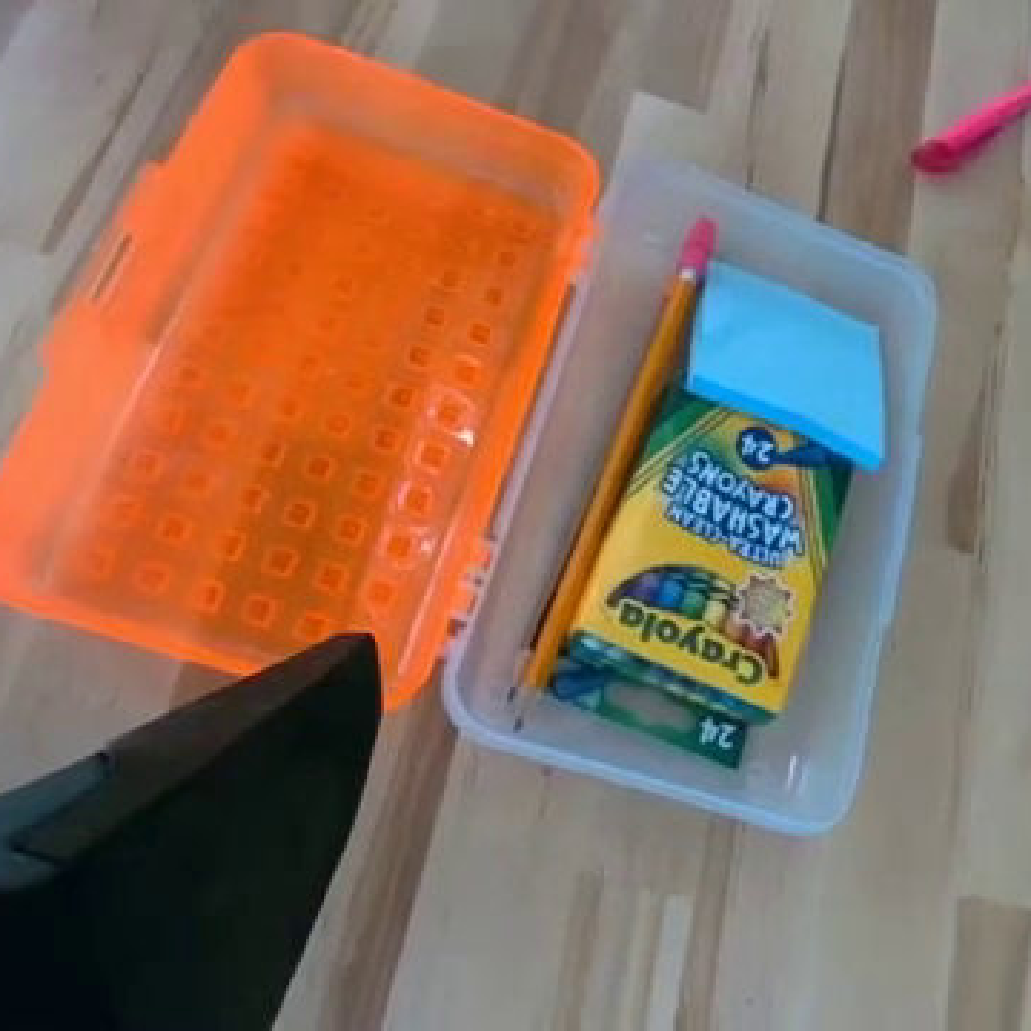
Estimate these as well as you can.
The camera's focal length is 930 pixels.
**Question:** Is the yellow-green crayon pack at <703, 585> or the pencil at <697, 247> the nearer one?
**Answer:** The yellow-green crayon pack

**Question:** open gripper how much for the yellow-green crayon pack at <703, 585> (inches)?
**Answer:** 2.9 inches

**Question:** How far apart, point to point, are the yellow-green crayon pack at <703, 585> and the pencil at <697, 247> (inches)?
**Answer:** 5.5 inches

